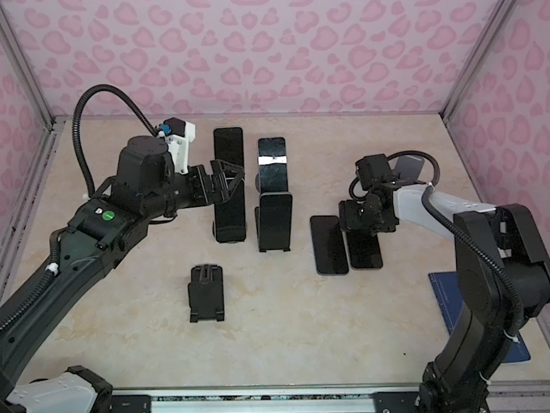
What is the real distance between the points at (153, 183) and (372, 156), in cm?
46.3
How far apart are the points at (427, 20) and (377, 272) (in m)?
0.624
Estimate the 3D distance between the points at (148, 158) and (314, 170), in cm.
65.1
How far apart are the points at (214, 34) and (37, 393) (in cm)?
82.8
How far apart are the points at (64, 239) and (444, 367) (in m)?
0.596
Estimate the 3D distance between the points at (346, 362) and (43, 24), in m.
1.012
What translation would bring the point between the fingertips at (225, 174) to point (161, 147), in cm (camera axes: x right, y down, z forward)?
-8.7, -4.7, -16.6
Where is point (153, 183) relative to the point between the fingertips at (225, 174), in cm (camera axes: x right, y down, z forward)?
-9.9, 0.4, -16.7
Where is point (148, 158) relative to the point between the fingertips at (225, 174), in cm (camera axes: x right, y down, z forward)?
-10.1, -3.1, -18.9
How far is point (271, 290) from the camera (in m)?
0.907
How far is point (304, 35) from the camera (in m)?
1.066
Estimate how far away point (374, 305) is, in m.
0.881
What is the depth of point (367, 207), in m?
0.841
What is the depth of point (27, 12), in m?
0.997
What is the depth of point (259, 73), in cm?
115.7
